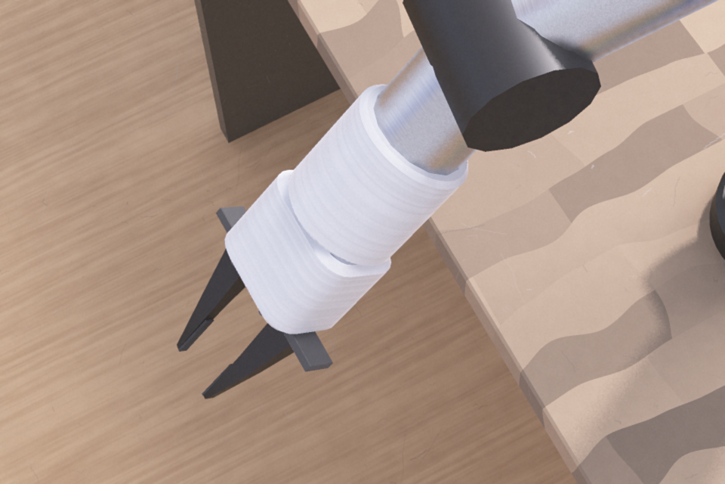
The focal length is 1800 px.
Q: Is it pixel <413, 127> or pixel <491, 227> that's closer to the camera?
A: Pixel <413, 127>.
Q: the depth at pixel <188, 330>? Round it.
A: It's 106 centimetres away.
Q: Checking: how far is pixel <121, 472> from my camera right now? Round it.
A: The camera is 180 centimetres from pixel <121, 472>.
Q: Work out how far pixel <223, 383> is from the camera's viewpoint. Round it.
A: 104 centimetres.
